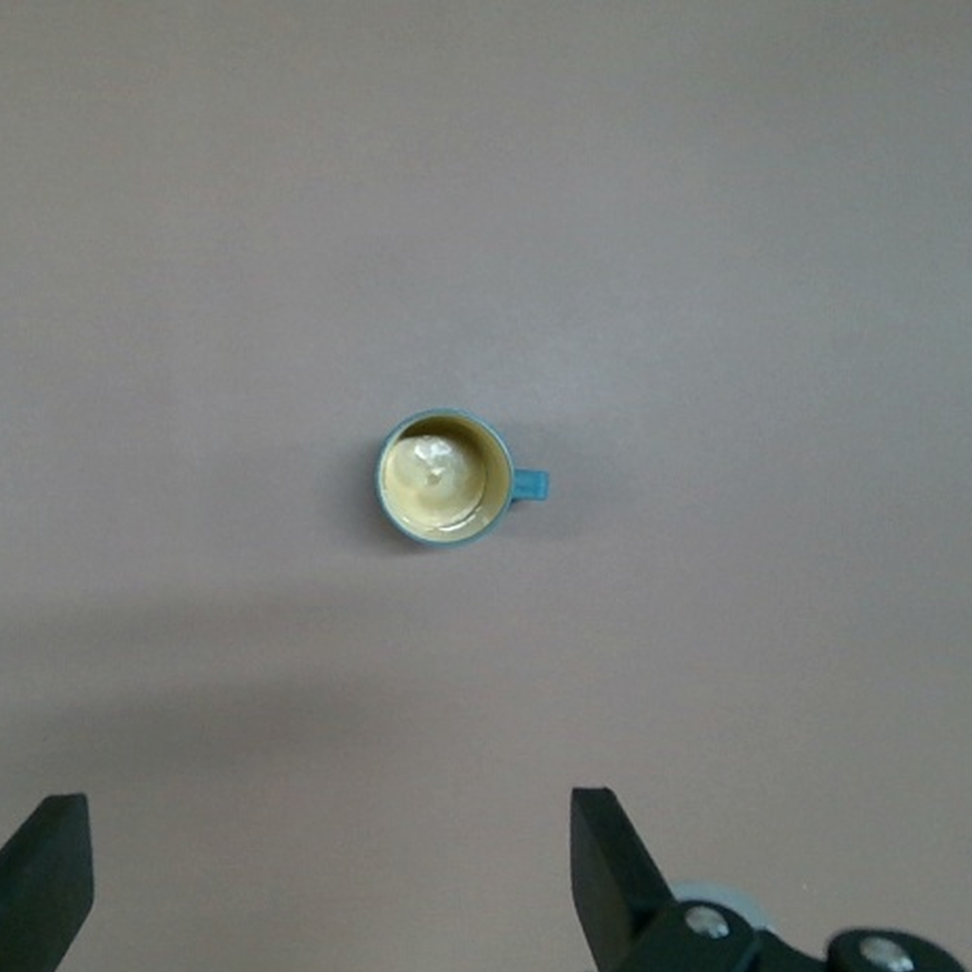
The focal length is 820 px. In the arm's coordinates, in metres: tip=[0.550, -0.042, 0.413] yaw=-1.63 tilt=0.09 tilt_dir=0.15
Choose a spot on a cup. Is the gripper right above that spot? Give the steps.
Cup: pixel (449, 482)
Where the gripper would land: (377, 579)
Offset right in the picture ~ 0.051 m
Offset up in the picture ~ 0.066 m
Picture right, in the arm's axes = (cos(yaw), sin(yaw)) = (cos(-1.63), sin(-1.63)) = (-0.059, -0.998)
Picture up, in the arm's axes = (-sin(yaw), cos(yaw)) = (0.998, -0.059)
Move = offset right * picture right + offset up * picture up = 0.051 * (-0.059, -0.998) + 0.066 * (0.998, -0.059) = (0.063, -0.055) m
New position = tip + move = (0.550, -0.042) + (0.063, -0.055) = (0.613, -0.097) m
Length of the move = sqrt(0.063**2 + (-0.055)**2) = 0.084 m
Lined up (within 0.02 m)? 0.084 >= 0.02, so no
